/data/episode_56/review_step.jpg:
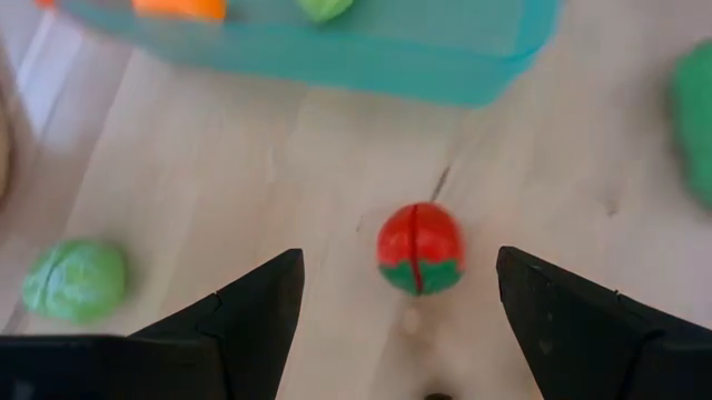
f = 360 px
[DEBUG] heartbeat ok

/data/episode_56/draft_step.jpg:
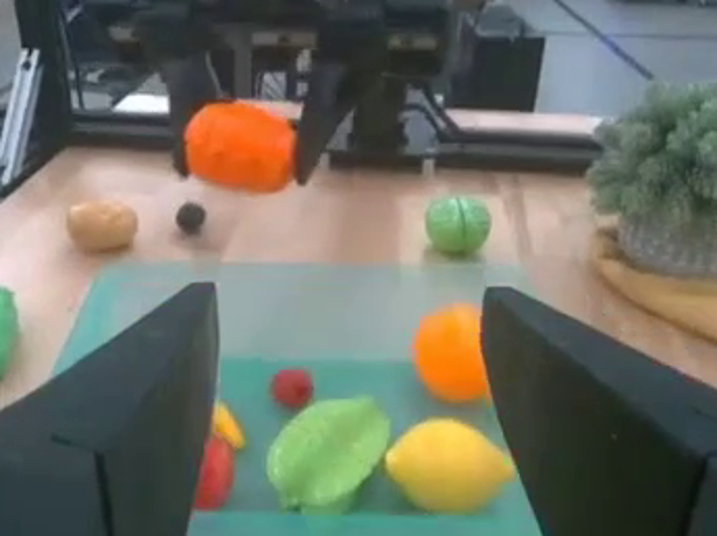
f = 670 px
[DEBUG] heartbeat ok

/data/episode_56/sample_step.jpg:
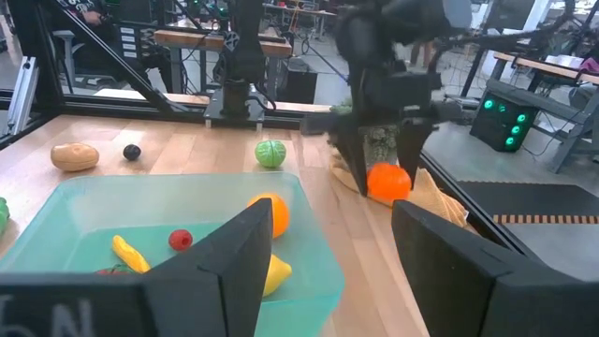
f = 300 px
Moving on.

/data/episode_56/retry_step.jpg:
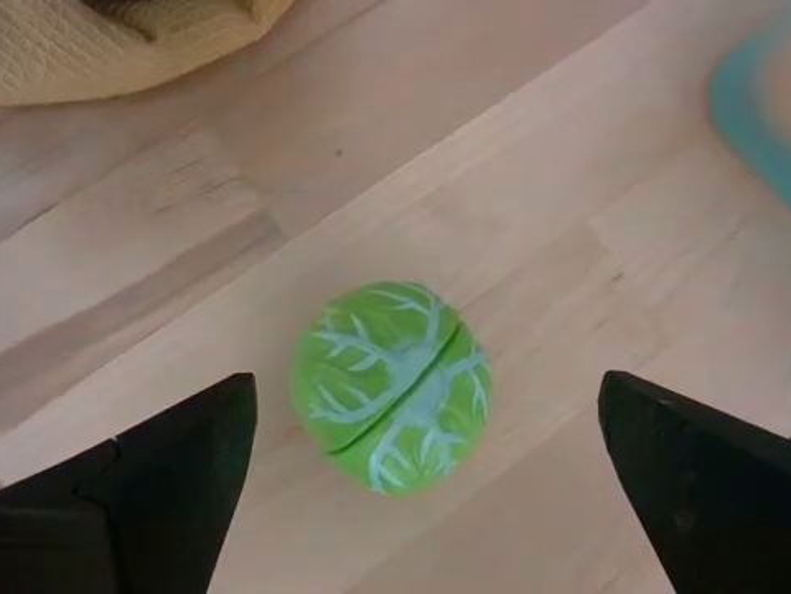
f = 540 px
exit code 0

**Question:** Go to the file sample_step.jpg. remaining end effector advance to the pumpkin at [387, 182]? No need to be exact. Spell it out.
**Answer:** twenty-two centimetres

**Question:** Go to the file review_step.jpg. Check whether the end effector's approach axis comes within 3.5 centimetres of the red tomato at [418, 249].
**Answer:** yep

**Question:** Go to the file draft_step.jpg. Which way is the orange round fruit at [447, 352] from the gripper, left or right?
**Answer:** right

